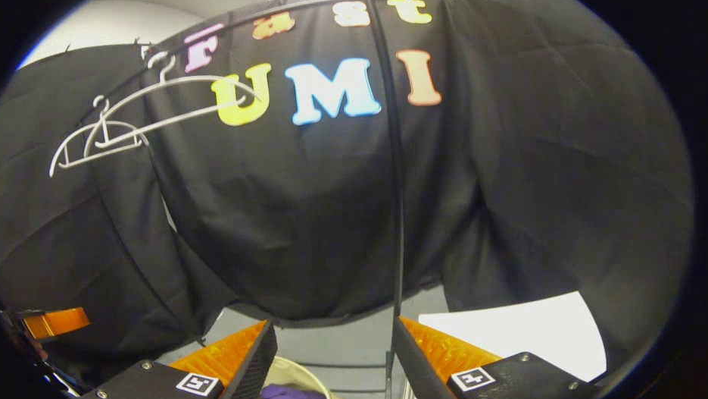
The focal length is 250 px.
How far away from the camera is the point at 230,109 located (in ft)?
3.032

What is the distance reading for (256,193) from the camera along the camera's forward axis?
960 millimetres

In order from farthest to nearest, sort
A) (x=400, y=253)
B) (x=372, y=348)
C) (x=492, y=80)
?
1. (x=372, y=348)
2. (x=492, y=80)
3. (x=400, y=253)

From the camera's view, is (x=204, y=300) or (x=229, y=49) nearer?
(x=229, y=49)

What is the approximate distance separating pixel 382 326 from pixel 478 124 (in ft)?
3.868

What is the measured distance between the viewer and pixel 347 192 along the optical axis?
95.2 cm

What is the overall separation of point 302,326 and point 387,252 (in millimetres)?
668

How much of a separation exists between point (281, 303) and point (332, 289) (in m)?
0.286

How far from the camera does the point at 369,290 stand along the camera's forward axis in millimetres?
1128

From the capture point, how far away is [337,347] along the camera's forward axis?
3.231ft

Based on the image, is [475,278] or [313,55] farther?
[475,278]

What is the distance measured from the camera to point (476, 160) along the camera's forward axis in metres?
0.959

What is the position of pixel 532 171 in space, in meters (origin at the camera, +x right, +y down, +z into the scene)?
(0.611, -0.118, 0.656)

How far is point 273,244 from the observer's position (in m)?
0.988

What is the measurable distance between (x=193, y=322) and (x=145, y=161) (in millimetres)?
1061

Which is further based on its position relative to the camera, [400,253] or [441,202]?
[441,202]

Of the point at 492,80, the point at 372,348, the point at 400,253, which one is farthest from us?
the point at 372,348

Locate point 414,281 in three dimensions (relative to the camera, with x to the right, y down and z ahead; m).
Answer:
(0.332, 0.486, 1.199)

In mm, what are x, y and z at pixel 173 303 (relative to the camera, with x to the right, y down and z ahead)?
(-936, 601, 888)

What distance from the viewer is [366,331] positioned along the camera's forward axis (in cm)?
105.7

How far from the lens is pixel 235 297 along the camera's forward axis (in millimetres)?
1157

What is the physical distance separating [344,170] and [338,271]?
51.8cm

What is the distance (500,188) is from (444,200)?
286mm
